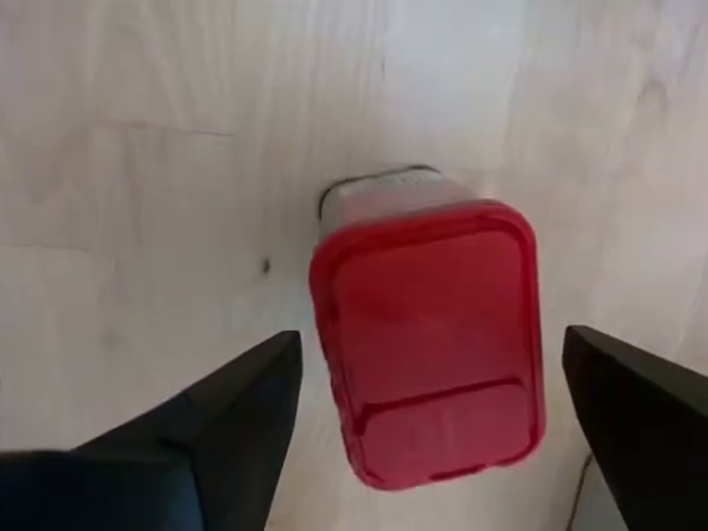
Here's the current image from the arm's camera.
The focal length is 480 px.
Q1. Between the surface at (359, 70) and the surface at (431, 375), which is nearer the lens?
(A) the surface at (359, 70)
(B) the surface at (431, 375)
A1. B

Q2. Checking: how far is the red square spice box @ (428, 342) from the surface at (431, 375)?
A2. 0.8 centimeters.

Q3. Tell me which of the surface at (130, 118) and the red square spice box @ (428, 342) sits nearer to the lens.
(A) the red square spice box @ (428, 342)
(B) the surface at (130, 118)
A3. A

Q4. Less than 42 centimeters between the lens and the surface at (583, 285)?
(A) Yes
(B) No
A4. A

